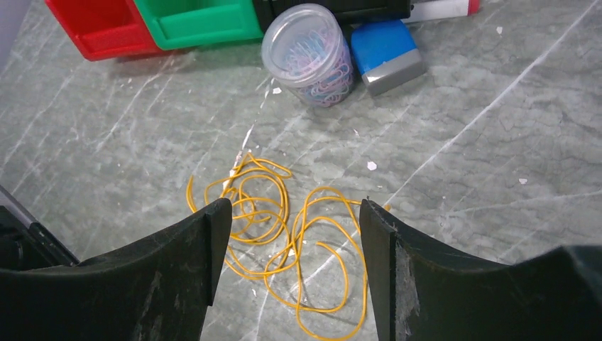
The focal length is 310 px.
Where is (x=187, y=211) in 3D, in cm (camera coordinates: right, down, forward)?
(-11.5, 4.1, 29.7)

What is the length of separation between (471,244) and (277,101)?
0.190 meters

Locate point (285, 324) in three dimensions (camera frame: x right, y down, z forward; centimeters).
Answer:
(-1.7, 12.2, 24.0)

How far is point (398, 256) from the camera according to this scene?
86 millimetres

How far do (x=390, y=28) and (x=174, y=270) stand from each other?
0.216 meters

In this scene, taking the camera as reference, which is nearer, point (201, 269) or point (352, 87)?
point (201, 269)

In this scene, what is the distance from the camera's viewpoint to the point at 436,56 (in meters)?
0.230

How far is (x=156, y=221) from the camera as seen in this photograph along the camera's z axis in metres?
0.311

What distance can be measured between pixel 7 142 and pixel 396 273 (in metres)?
0.598

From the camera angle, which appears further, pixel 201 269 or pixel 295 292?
pixel 295 292

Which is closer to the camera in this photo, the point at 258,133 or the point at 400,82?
the point at 400,82

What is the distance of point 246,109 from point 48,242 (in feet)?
1.012

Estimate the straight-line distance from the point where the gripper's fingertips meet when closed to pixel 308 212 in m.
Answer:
0.101

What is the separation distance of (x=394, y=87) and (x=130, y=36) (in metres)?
0.272

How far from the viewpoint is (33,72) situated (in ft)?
1.502

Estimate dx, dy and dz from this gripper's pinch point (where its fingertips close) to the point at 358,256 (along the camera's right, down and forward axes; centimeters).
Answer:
(4.4, 4.6, 7.9)

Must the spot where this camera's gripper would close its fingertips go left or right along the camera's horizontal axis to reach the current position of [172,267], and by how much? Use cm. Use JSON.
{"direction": "left", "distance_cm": 3.2}

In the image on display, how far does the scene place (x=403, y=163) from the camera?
22.7 cm

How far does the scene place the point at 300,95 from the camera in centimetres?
23.5

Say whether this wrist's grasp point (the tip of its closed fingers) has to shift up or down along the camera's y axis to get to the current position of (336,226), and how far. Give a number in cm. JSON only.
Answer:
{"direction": "down", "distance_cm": 2.6}

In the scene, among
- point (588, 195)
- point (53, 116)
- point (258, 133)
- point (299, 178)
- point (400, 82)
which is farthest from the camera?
point (53, 116)

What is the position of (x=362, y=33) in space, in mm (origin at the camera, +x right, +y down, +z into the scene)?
(42, -103, 234)

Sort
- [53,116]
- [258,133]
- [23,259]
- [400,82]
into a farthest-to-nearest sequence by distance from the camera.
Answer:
[53,116] > [23,259] > [258,133] > [400,82]

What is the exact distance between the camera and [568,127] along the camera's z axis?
0.627 feet

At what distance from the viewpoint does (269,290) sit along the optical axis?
25.0 centimetres

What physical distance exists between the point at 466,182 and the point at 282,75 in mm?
147

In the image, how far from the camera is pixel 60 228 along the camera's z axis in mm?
370
